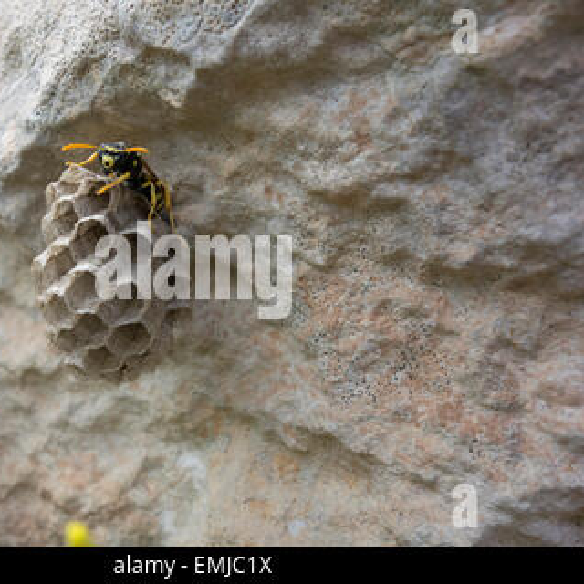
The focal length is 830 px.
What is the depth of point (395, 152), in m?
0.089
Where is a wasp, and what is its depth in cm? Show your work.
Location: (130, 174)
Edge pixels: (66, 145), (172, 208)
Span in the image = √((172 − 66)² + (208 − 145)²) = 123 px
Physical span ≈ 1.4 cm
Distance = focal length × physical span / span in the image = 830 × 1.4 / 123 = 9.4 cm
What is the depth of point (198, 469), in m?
0.111
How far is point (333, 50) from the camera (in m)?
0.089
